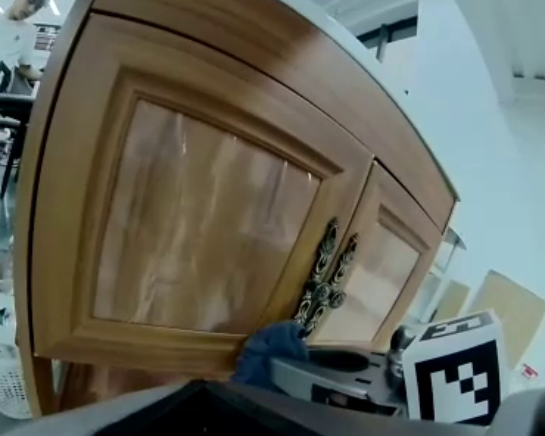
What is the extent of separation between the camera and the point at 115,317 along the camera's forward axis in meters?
0.14

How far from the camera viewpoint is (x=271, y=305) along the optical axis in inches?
8.83

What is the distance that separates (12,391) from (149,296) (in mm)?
418

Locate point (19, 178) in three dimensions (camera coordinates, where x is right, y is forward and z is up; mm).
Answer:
(-155, 87, 38)

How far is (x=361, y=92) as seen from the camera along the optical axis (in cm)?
22.1

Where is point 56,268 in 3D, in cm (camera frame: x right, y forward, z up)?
(-15.0, 10.7, -2.9)

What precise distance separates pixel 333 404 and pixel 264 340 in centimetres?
9.0

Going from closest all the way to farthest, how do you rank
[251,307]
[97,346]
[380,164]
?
1. [97,346]
2. [251,307]
3. [380,164]

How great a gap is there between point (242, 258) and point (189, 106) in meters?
0.13

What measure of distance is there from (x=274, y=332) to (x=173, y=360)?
0.353 ft

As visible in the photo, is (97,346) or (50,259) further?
(97,346)

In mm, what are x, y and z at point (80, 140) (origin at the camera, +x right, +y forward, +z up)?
(-116, 109, 58)

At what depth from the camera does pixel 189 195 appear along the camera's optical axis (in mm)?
161

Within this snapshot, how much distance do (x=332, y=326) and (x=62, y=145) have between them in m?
0.35

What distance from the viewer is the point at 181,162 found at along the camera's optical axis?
0.15 meters

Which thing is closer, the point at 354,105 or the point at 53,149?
the point at 53,149

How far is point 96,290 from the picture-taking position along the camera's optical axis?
0.13 meters

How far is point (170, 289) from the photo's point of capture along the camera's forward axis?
16.5 centimetres

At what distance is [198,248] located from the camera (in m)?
0.17

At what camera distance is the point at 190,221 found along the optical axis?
6.51 inches

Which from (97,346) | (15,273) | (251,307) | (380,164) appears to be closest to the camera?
(15,273)

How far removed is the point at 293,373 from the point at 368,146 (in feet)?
0.75
